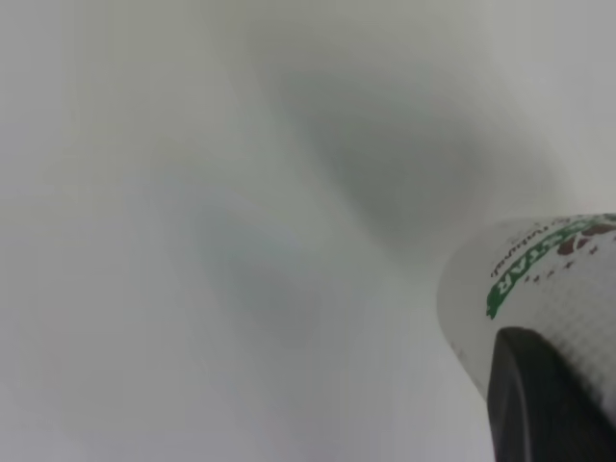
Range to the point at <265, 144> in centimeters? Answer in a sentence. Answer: The depth is 30.2 centimeters.
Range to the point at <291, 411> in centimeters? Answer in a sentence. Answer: The depth is 32.3 centimeters.
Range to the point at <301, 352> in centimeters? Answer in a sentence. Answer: The depth is 31.8 centimeters.
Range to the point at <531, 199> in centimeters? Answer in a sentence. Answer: The depth is 29.1 centimeters.
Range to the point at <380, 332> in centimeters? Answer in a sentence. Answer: The depth is 31.2 centimeters.
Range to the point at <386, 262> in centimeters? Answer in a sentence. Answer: The depth is 30.7 centimeters.
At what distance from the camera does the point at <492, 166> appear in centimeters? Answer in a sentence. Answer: Its depth is about 29.4 centimeters.
